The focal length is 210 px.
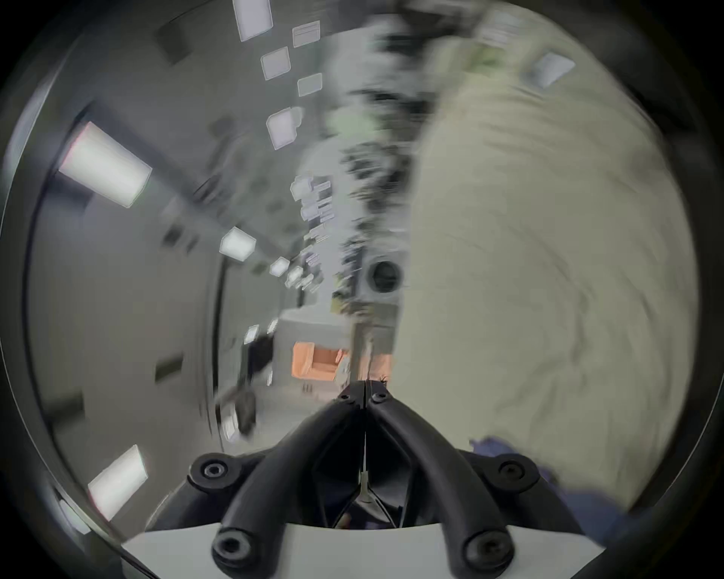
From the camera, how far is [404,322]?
0.999 m
